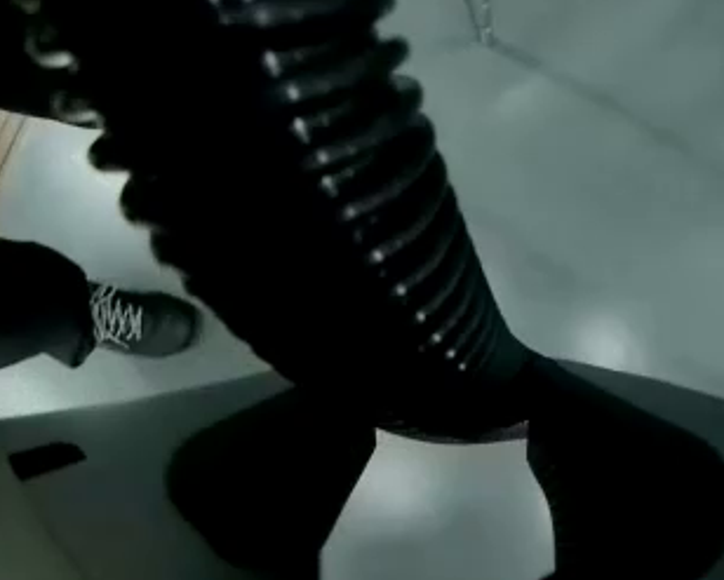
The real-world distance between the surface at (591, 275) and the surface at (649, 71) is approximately 0.538 meters.
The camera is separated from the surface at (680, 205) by 0.535 meters.
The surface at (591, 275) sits 0.555 meters from the camera.
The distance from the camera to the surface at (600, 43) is 0.550 meters.
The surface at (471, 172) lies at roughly 0.577 meters from the camera.
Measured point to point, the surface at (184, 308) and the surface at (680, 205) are 0.978 meters apart.
